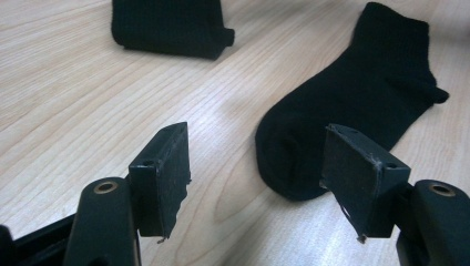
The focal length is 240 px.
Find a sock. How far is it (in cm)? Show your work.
Position in the image: (370, 93)
Opposite edges: (316, 76), (392, 146)
Size in the image = √((392 − 316)² + (146 − 76)²) = 103 px
Physical size ≈ 7.6 cm
Distance from the camera = focal length × physical size ÷ size in the image = 240 × 7.6 ÷ 103 = 17.7 cm
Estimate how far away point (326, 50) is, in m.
0.223
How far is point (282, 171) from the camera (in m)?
0.142
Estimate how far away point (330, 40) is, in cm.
23.4
